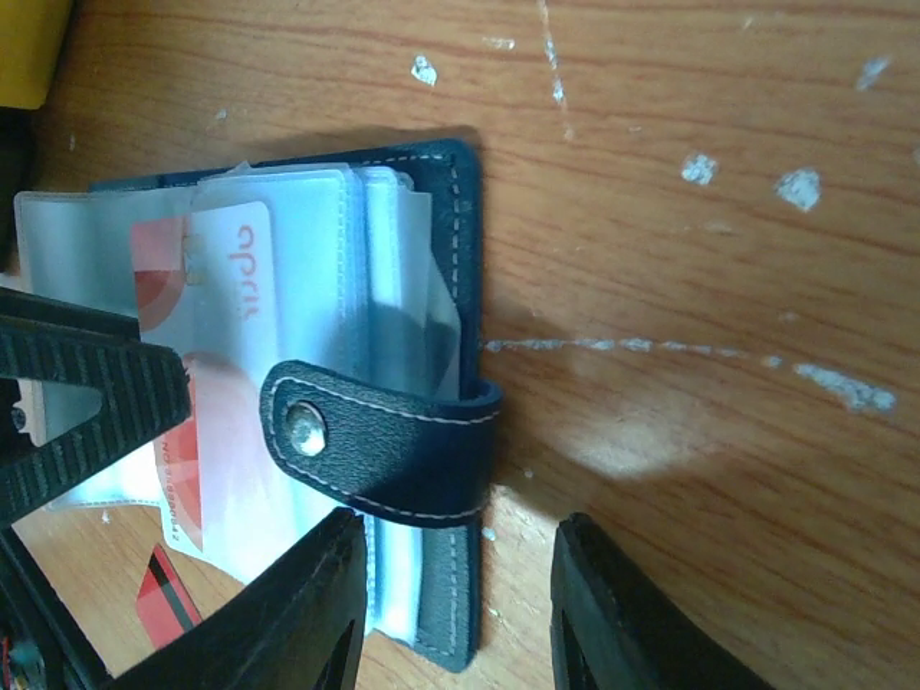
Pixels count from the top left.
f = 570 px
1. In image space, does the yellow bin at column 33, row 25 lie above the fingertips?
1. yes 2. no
1.
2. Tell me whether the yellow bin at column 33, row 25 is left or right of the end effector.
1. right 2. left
2.
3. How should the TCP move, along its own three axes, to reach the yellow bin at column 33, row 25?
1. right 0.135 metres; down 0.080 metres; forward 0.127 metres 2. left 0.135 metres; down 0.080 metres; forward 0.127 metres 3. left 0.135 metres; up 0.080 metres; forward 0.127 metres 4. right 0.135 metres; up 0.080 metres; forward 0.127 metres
3.
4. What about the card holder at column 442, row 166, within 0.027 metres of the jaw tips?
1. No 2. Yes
1.
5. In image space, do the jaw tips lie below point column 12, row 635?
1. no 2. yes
1.
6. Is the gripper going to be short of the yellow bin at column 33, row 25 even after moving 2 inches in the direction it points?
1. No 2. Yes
2.
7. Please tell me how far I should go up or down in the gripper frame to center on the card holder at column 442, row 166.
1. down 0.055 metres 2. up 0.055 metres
2.
